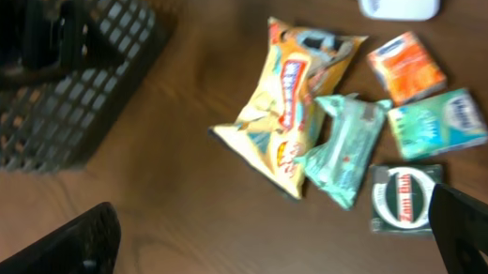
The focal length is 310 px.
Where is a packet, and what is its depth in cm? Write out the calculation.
Location: (272, 133)
Edges: (253, 167), (310, 29)
Size in pixels = sqrt((310 - 253)^2 + (167 - 29)^2) = 149 px
Actual size: about 17.7 cm
Depth = focal length * actual size / size in pixels = 310 * 17.7 / 149 = 36.8 cm
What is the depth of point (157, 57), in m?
0.587
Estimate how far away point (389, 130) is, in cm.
33.0
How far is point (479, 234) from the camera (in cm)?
7.2
